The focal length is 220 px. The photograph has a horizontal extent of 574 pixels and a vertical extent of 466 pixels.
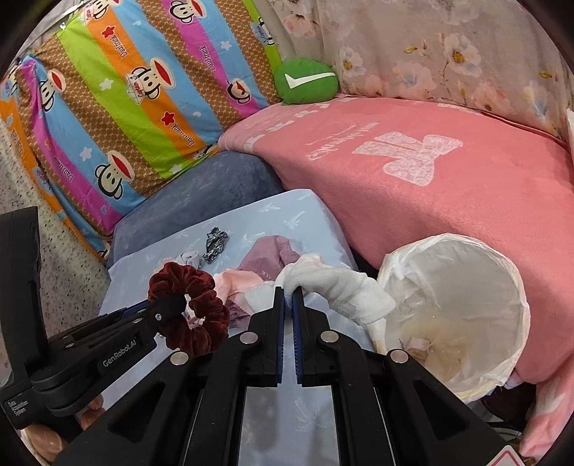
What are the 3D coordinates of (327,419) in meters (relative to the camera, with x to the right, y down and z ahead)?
(0.043, 0.201, 0.189)

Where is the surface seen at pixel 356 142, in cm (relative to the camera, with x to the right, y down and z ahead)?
(17.9, -26.0, 52.8)

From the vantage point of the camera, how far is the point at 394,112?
25.26 inches

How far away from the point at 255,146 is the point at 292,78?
587 mm

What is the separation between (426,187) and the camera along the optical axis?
0.340m

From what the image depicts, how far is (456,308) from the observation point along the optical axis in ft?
1.113

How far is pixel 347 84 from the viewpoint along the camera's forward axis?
3.106 feet

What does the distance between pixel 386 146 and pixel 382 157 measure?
0.069 m

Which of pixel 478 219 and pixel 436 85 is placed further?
pixel 436 85

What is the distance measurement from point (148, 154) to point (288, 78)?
32.71 inches

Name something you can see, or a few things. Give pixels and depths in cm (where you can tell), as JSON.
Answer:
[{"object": "white bag", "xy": [456, 305], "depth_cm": 33.7}, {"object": "white sock", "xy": [341, 288]}]

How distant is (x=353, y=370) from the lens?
0.062 m

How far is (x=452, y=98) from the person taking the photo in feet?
1.888

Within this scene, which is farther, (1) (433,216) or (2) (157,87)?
(2) (157,87)

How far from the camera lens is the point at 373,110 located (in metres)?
0.703

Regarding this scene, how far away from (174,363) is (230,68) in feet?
4.021

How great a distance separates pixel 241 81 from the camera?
36.16 inches

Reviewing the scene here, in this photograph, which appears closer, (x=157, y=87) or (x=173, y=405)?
(x=173, y=405)
